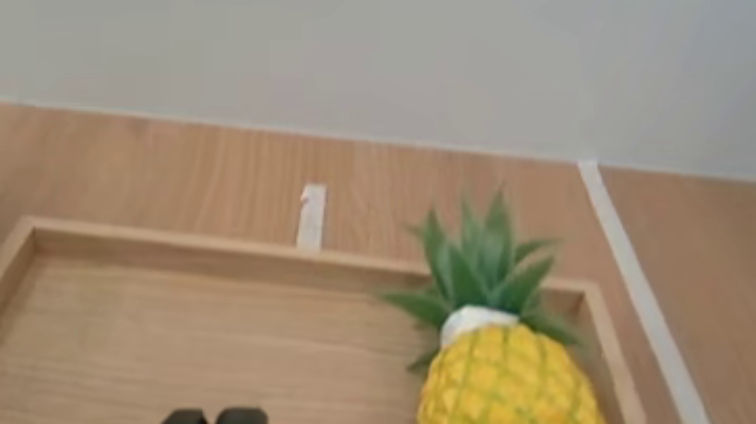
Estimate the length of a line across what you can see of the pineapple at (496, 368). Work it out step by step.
Physical size: about 4.9 cm
Edges: (422, 392), (567, 347)
Size in the image = sqrt((567 - 422)^2 + (392 - 347)^2) = 152 px
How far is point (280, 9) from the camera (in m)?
0.45
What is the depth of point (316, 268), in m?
0.36
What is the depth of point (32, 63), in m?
0.48
